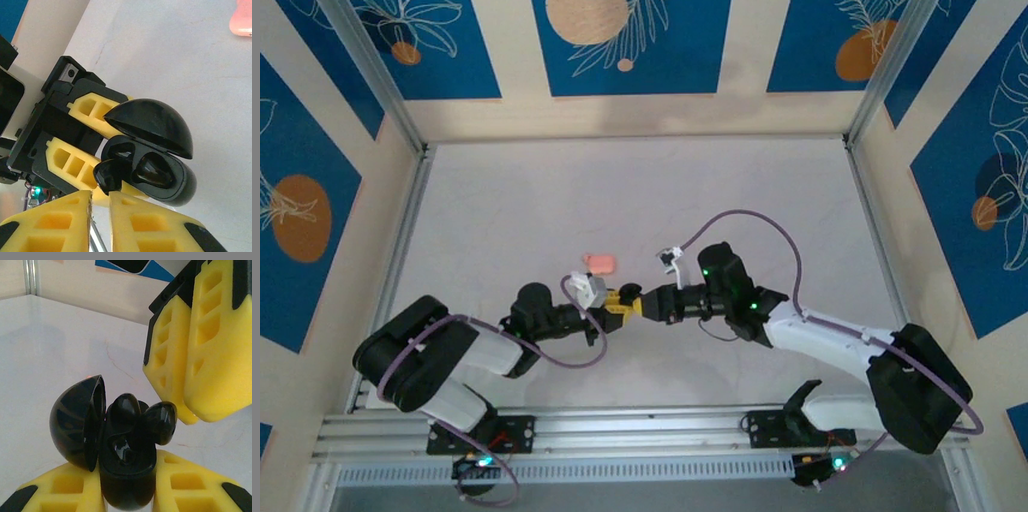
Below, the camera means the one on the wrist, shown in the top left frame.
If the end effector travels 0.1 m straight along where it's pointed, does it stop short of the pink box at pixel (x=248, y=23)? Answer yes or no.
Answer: yes
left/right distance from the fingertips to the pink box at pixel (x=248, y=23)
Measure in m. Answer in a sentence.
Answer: My estimate is 0.137 m right.
